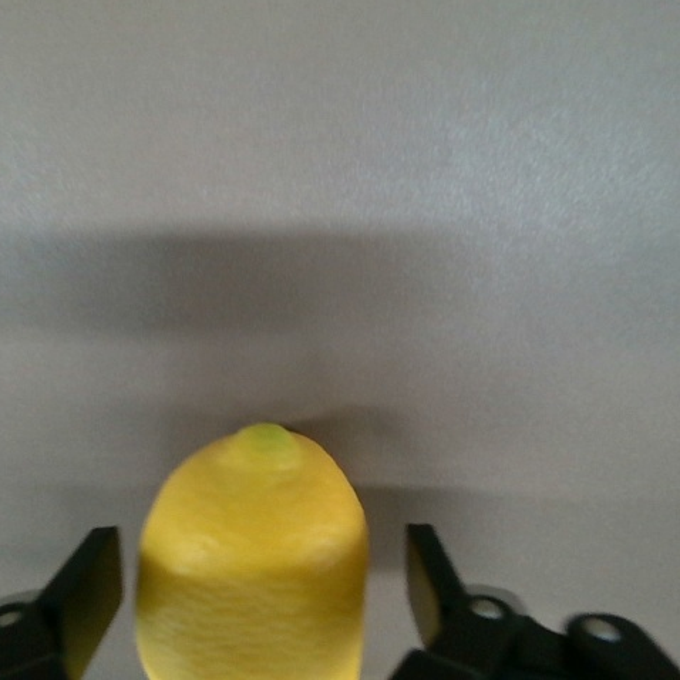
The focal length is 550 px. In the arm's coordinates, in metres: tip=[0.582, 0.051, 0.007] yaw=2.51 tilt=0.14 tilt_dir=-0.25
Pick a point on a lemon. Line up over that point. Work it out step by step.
Lemon: at (253, 552)
Where the gripper would land: (263, 541)
Error right in the picture ≈ 0.005 m
Error up in the picture ≈ 0.019 m
Picture right, in the arm's axes = (cos(yaw), sin(yaw)) = (cos(2.51), sin(2.51)) = (-0.807, 0.590)
Picture up, in the arm's axes = (-sin(yaw), cos(yaw)) = (-0.590, -0.807)
Move = error right × picture right + error up × picture up = 0.005 × (-0.807, 0.590) + 0.019 × (-0.590, -0.807) = (-0.015, -0.012) m
Target = tip + move = (0.582, 0.051) + (-0.015, -0.012) = (0.567, 0.039) m
Distance to move = √((-0.015)² + (-0.012)²) = 0.019 m
Lined up before moving (within 0.02 m)? 0.019 < 0.02, so yes
